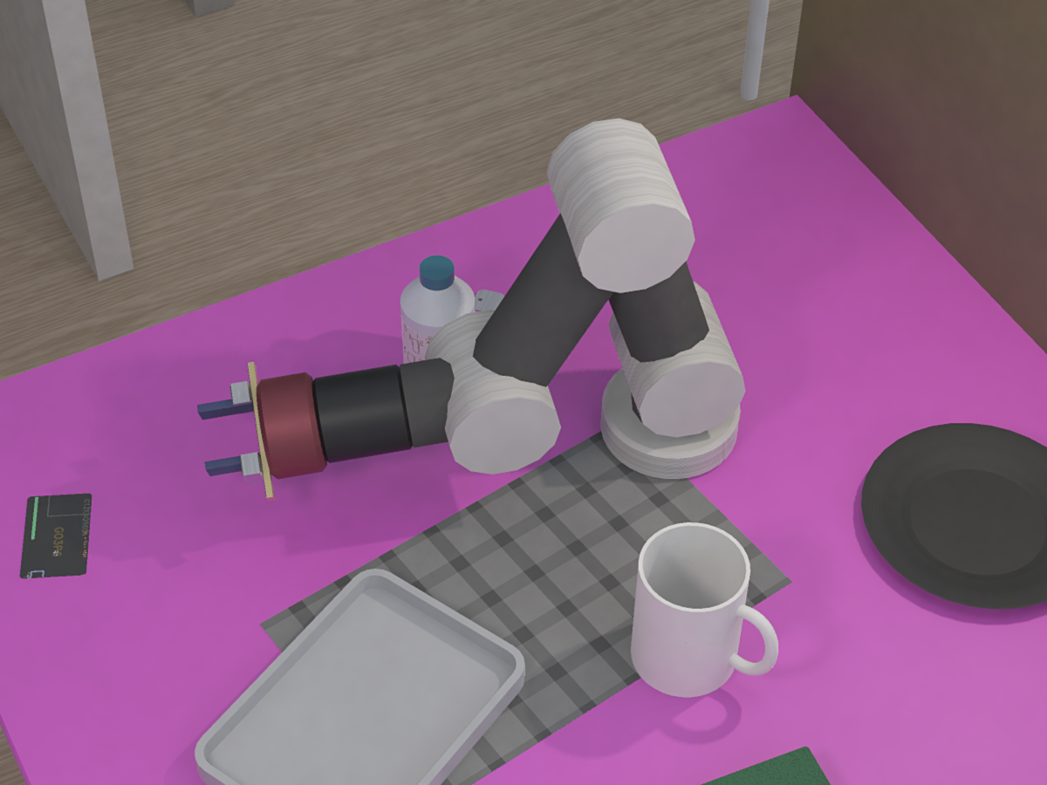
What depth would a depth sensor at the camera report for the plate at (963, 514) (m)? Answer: 1.72 m
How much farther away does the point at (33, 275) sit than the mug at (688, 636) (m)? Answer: 1.49 m
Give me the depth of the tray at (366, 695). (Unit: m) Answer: 1.59 m
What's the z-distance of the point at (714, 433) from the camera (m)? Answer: 1.73 m
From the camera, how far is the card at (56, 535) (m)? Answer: 1.70 m
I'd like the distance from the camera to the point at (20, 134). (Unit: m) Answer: 3.19 m
